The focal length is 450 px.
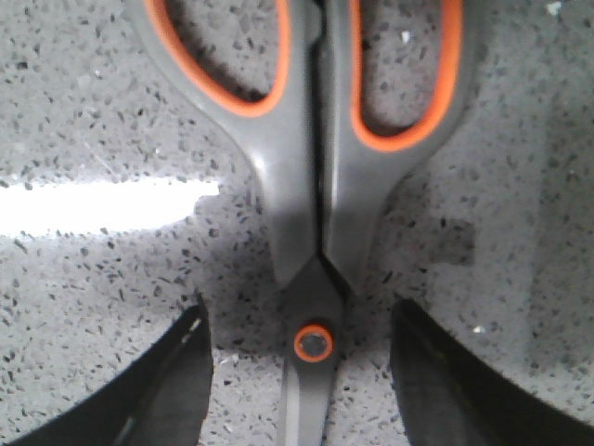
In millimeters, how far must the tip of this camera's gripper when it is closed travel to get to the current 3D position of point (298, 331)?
9

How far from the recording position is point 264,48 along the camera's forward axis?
0.364ft

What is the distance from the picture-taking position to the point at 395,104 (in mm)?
115

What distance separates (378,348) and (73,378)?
91 millimetres

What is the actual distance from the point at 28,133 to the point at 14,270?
0.04 meters

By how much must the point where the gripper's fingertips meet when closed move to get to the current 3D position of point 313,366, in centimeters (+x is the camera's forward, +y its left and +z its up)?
(1.1, -0.3, -1.1)

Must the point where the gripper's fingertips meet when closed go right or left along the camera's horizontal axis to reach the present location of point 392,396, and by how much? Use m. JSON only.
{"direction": "right", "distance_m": 0.027}

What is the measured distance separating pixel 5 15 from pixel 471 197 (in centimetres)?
12.7

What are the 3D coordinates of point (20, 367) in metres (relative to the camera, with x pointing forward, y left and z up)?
(0.134, 0.082, -0.045)

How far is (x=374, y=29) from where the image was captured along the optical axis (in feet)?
0.37

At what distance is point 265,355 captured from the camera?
13.5cm

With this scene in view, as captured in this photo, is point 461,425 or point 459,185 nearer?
point 461,425

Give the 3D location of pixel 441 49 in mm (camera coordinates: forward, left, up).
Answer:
(110, -34, 39)

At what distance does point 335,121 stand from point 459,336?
0.07 m

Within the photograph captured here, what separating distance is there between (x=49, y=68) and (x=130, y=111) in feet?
0.07

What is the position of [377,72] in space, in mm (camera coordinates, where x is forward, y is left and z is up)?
(114, -19, 35)

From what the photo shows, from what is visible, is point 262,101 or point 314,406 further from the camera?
point 314,406

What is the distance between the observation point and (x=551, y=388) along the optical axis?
14.0 centimetres

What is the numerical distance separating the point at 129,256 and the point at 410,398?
0.08 metres

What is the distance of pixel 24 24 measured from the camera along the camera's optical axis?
11.2 cm

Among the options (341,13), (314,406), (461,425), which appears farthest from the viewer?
(314,406)

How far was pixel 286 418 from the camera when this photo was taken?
13.4cm

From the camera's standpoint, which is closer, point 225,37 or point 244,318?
point 225,37

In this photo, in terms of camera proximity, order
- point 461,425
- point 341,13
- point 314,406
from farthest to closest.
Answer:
point 314,406, point 341,13, point 461,425

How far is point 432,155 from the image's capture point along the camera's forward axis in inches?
4.79

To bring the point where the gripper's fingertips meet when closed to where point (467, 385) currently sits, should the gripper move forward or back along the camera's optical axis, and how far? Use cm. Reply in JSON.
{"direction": "back", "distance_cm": 3.9}

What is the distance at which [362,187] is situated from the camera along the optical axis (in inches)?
4.46
